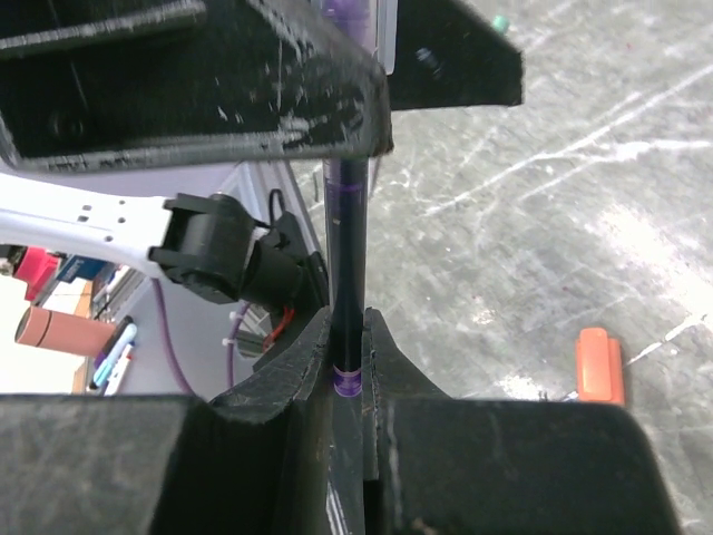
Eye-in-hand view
**Question:** From the camera, how far is pixel (x=645, y=98) (inches)?
**Answer:** I'd estimate 11.9 inches.

**Question:** How far apart are pixel (x=251, y=344) and pixel (x=138, y=151) in real space, point to point (inches)?
**Answer:** It comes to 17.2 inches.

**Question:** Which sits further from the lens, pixel (x=138, y=151) or pixel (x=251, y=344)?
**Answer:** Looks like pixel (x=251, y=344).

**Question:** Please give distance of pixel (x=320, y=91) from pixel (x=48, y=237). Report lengths in inches.
**Answer:** approx 15.6 inches

